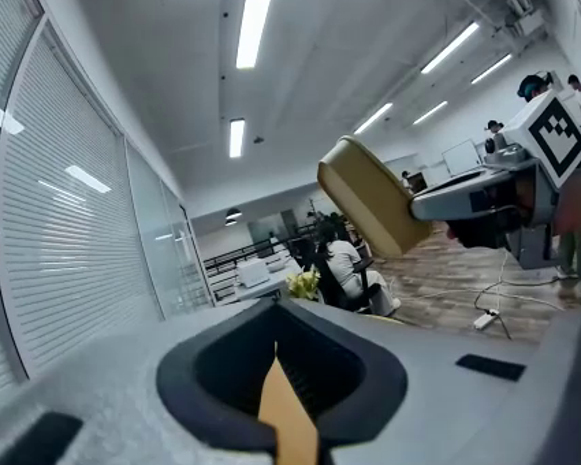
[request] In this picture, how far from the camera is the container at <372, 196>? (in metres) Just the number.
[reply] 0.22
[request] what is distance of the spot at <227, 56> to the camera
(in metres) Just the number.
[reply] 2.16
[request] From this vantage point, how far off is the spot at <264, 263>? (in metres) Just the number.
[reply] 2.55
[request] Quick check: how far is the spot at <256, 185> from the container at <372, 196>? (in metres) Just the number.
[reply] 5.06
[request] If you measured straight from the spot at <201, 283> to the spot at <264, 263> with a ruler, what would you get? (in metres) Just the number.
[reply] 1.91
